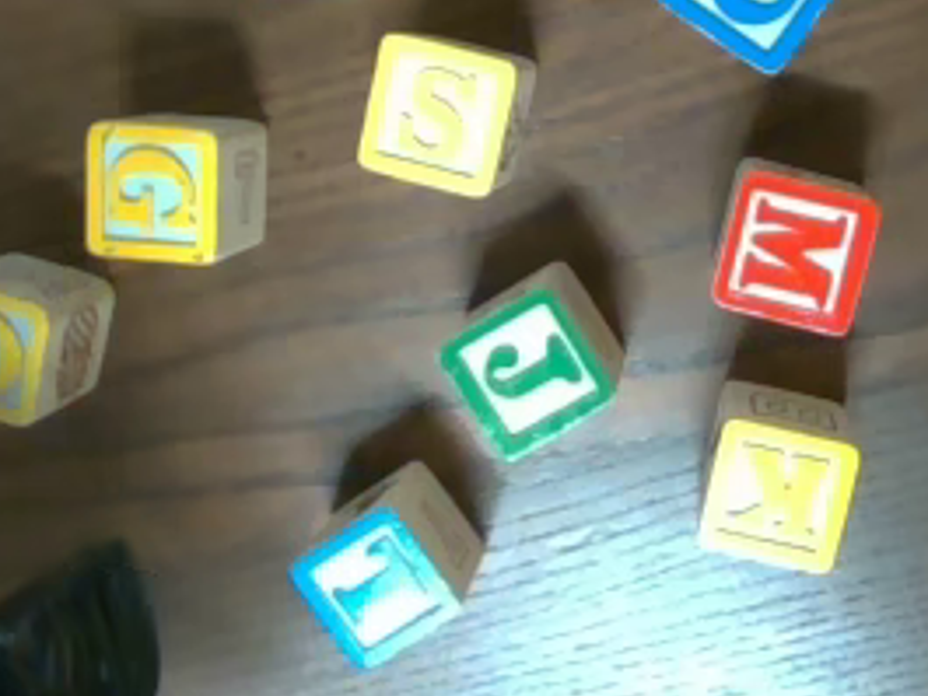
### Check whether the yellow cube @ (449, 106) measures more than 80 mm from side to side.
No

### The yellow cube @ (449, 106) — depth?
Roughly 24 cm

